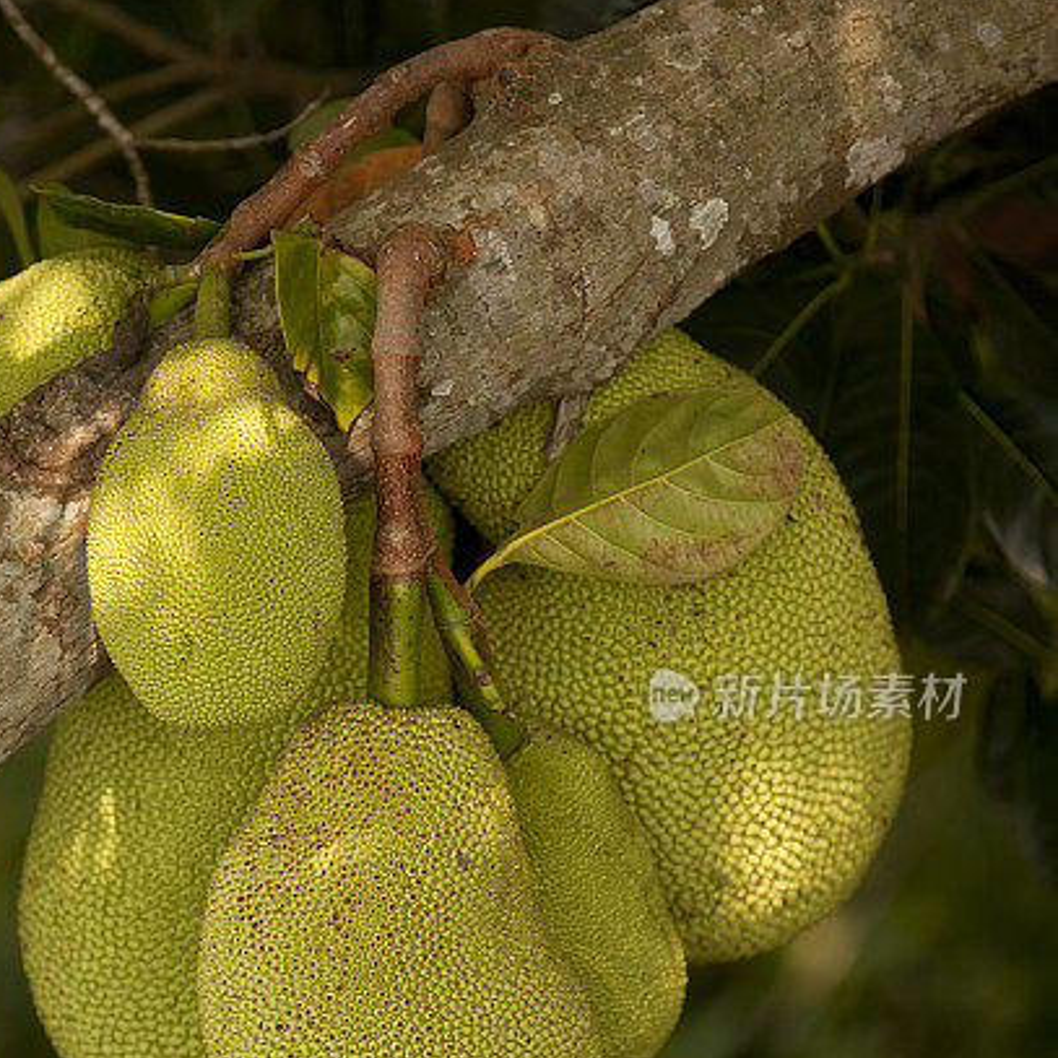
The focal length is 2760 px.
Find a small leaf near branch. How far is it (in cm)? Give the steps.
Position in the image: (664, 490)
Edge pixels: (477, 573), (799, 438)
Apparent size = √((799 - 477)² + (573 - 438)²) = 349 px
Real size ≈ 17.4 cm
Depth = focal length × real size / apparent size = 2760 × 17.4 / 349 = 137.6 cm
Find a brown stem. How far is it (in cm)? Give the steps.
Position in the image: (401, 464)
Edge pixels: (391, 703), (406, 224)
Apparent size = √((406 - 391)² + (703 - 224)²) = 479 px
Real size ≈ 22.6 cm
Depth = focal length × real size / apparent size = 2760 × 22.6 / 479 = 130.2 cm
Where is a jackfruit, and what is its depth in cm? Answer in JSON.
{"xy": [159, 872], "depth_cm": 143.6}
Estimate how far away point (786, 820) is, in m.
1.468
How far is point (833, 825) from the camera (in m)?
1.484
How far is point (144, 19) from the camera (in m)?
1.655
